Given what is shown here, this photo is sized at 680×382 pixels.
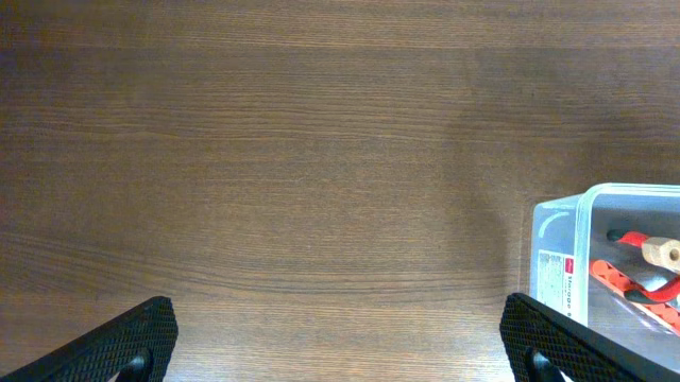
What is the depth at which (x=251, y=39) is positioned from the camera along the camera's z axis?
0.390 metres

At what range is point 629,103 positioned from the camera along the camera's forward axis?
367 millimetres

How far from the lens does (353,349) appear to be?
0.356 meters

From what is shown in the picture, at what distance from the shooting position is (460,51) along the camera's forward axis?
379 mm

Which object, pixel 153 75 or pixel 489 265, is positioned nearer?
pixel 489 265

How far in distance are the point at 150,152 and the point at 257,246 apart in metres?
0.162

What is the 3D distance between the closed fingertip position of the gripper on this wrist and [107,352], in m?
0.053

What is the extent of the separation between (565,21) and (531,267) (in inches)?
10.75

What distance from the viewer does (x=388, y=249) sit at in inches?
14.30

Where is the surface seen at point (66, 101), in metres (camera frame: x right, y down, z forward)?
(-0.318, -0.104, 0.393)

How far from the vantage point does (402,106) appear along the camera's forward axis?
0.376 metres

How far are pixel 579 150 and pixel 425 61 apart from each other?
190 mm

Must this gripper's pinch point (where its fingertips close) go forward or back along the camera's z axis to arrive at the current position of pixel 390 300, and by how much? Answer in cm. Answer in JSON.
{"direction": "forward", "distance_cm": 26.4}

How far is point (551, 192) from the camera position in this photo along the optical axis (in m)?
0.362

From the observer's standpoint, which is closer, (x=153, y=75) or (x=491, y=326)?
(x=491, y=326)

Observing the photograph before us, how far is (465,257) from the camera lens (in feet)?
1.179

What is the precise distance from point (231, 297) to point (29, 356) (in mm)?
229

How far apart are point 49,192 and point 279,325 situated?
30.0 centimetres

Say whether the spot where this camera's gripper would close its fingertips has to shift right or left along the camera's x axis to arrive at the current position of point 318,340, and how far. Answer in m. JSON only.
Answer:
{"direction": "left", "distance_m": 0.024}

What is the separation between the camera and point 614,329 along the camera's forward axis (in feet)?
1.140

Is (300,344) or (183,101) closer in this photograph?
(300,344)

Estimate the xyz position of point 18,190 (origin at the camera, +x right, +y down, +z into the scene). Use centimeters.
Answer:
(-36.6, -0.2, 38.6)

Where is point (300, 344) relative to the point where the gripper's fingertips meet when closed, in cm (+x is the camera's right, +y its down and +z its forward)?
(-4.3, 12.6, 26.3)

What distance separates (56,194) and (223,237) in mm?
199

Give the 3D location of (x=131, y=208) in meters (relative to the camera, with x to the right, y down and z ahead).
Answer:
(-0.233, 0.018, 0.379)
